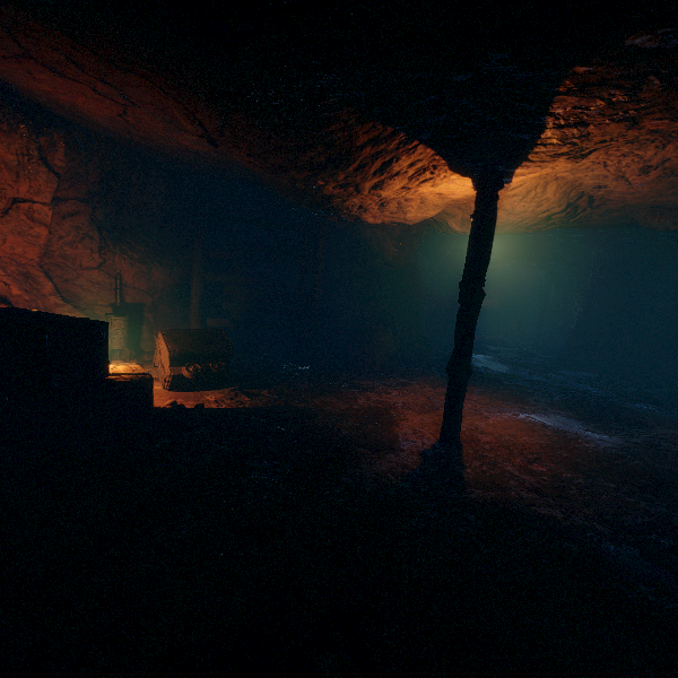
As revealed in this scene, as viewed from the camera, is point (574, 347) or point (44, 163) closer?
point (44, 163)

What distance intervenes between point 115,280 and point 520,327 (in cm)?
2177

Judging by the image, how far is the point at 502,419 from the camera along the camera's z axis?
7902mm

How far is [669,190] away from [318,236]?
8076 mm

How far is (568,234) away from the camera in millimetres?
13321

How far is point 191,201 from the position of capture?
34.0 feet

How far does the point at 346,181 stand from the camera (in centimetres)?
620

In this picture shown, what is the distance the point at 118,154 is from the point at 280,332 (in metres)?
6.66

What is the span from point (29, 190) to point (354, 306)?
9.24 metres

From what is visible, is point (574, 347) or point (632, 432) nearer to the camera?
point (632, 432)

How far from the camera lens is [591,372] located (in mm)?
14504

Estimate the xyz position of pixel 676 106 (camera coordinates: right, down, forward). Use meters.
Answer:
(3.53, -2.43, 3.77)

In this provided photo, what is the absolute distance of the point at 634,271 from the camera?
13962 millimetres

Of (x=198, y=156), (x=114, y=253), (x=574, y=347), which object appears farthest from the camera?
(x=574, y=347)

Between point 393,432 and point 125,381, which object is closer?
point 125,381

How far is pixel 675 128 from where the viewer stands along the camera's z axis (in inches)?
191

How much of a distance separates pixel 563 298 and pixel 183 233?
17.3 m

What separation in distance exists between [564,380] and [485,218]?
969 cm

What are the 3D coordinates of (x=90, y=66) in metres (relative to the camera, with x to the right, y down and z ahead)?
(-2.71, -2.99, 3.98)

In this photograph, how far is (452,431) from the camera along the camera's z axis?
6587 mm

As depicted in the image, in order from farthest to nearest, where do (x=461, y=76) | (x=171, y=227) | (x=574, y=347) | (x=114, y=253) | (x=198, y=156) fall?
(x=574, y=347)
(x=171, y=227)
(x=114, y=253)
(x=198, y=156)
(x=461, y=76)

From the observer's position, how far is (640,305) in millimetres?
14369

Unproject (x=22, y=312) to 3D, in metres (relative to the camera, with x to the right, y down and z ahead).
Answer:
(-5.10, -0.43, 5.85)
